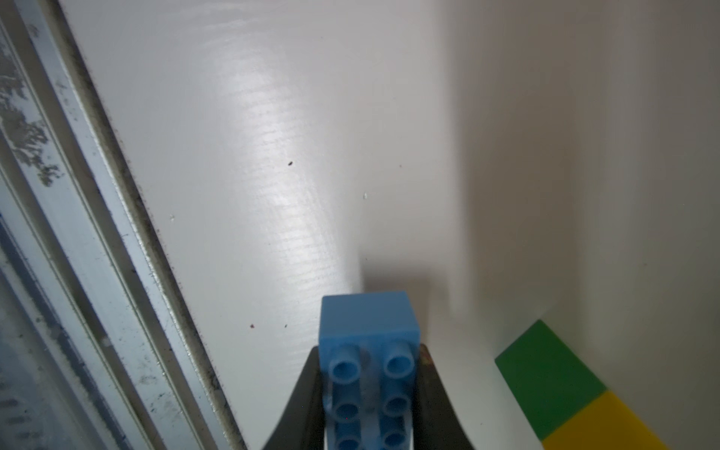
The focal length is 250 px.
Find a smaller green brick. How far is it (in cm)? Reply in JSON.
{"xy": [553, 385], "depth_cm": 10.4}
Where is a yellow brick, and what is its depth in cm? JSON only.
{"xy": [606, 427], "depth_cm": 8.5}
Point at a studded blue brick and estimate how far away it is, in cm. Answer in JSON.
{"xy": [368, 345], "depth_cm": 8.1}
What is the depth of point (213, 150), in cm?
10.5
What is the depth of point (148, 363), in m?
0.131
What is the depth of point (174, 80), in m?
0.099
